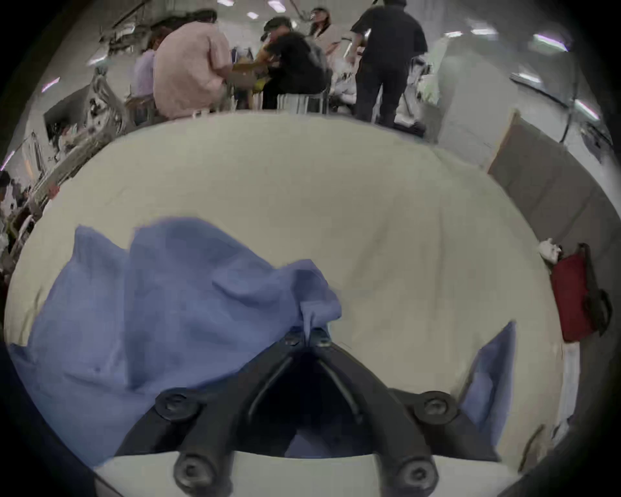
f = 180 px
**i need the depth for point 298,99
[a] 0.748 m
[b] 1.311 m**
[b] 1.311 m

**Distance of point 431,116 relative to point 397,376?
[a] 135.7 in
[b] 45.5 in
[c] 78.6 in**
[a] 135.7 in

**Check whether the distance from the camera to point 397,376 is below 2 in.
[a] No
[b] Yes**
[a] No

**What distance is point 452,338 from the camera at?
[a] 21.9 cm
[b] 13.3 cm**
[b] 13.3 cm

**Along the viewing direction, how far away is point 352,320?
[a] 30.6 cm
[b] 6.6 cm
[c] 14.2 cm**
[c] 14.2 cm

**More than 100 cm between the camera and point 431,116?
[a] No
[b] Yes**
[b] Yes

